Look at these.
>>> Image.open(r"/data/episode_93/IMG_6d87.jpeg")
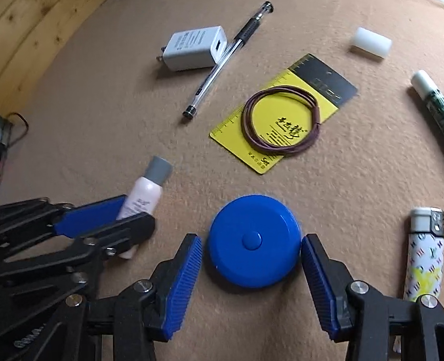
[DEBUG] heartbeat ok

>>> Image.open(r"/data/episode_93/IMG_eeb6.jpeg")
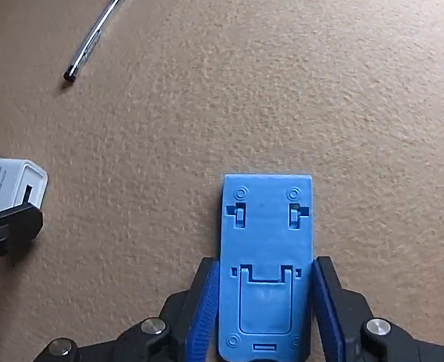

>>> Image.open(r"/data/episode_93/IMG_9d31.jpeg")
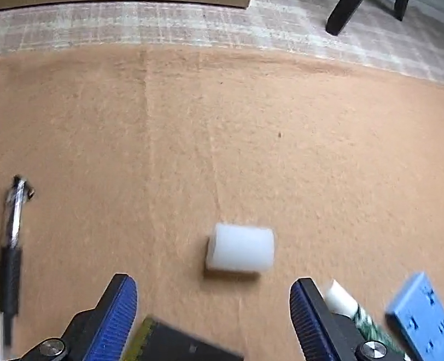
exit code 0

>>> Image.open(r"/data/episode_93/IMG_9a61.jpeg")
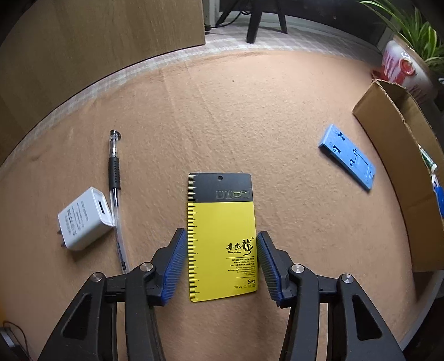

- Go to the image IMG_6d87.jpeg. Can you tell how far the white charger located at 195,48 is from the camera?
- 0.175 m.
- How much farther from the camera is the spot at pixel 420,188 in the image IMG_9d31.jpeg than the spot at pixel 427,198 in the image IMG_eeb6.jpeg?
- 0.090 m.
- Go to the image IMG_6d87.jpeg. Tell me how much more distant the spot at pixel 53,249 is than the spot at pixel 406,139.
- 0.076 m.
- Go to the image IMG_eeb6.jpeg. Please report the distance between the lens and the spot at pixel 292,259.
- 0.116 m.
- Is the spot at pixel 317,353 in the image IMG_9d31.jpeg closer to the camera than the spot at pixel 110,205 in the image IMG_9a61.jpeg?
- Yes.
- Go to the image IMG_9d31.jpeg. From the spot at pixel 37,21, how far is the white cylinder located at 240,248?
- 0.207 m.
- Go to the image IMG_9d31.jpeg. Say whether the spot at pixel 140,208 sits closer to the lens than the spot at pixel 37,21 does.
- Yes.
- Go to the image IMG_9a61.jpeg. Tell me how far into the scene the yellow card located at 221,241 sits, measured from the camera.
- 0.119 m.
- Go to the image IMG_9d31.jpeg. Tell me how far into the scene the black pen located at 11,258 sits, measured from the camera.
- 0.123 m.
